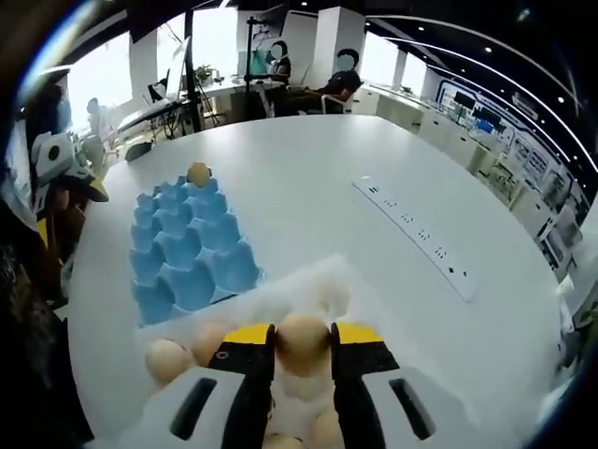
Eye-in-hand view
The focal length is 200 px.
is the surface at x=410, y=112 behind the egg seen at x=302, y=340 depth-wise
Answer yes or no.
Yes
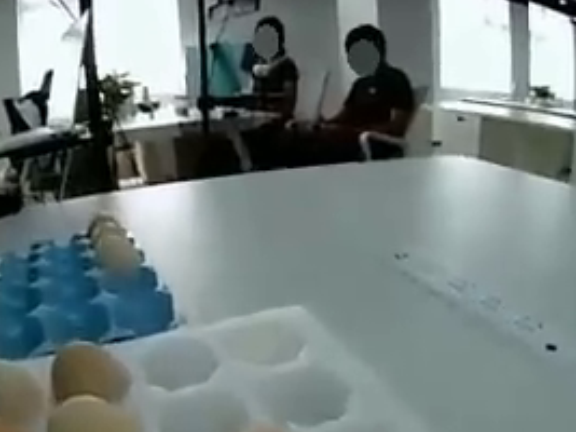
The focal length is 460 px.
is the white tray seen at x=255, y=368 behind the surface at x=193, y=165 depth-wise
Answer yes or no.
No
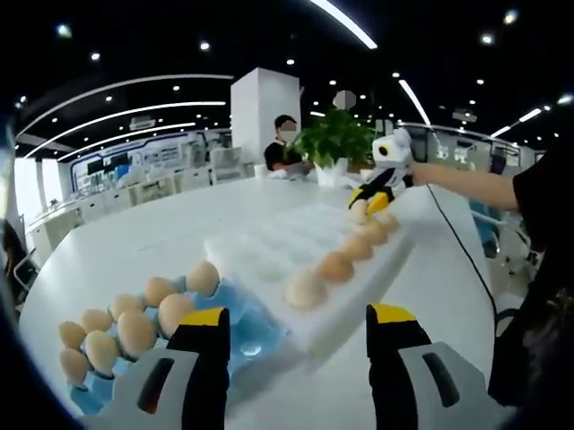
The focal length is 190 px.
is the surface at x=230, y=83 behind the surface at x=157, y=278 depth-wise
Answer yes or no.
Yes
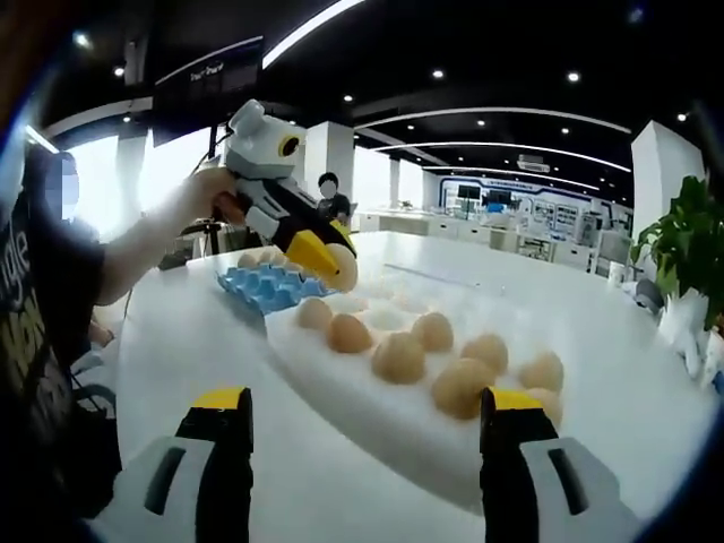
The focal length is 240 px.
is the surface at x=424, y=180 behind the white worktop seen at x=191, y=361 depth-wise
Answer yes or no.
Yes
